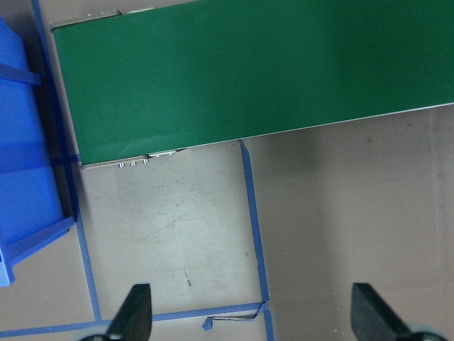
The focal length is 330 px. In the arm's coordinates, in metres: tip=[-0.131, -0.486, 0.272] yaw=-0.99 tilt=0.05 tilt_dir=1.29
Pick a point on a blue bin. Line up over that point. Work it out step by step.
Blue bin: at (33, 222)
Going straight down, the gripper lands at: (247, 199)
Gap right in the image ~ -0.250 m
Gap up in the image ~ -0.013 m
Image right, in the arm's axes = (cos(yaw), sin(yaw)) = (cos(-0.99), sin(-0.99)) = (0.549, -0.836)
Image up, in the arm's axes = (-sin(yaw), cos(yaw)) = (0.836, 0.549)
Move = gap right * image right + gap up * image up = -0.250 * (0.549, -0.836) + (-0.013) * (0.836, 0.549) = (-0.148, 0.202) m
Goal = tip + move = (-0.131, -0.486) + (-0.148, 0.202) = (-0.279, -0.284) m
Length of the move = sqrt((-0.148)**2 + 0.202**2) = 0.250 m
Already lined up (within 0.02 m)? 0.250 >= 0.02, so no
